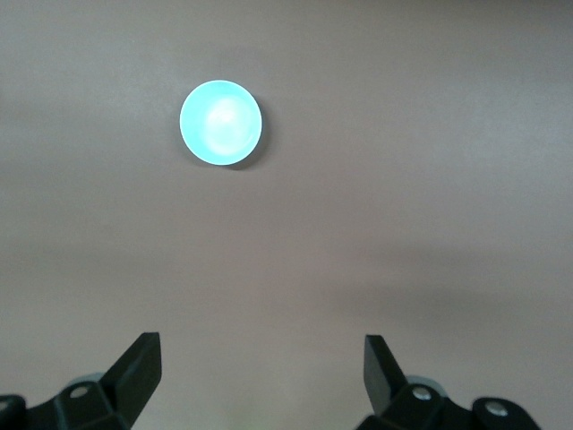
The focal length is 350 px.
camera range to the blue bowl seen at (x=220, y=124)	21.2 inches.
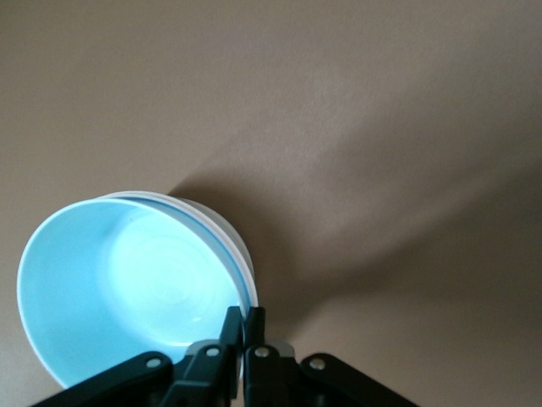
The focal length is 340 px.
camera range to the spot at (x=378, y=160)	6.9 inches.
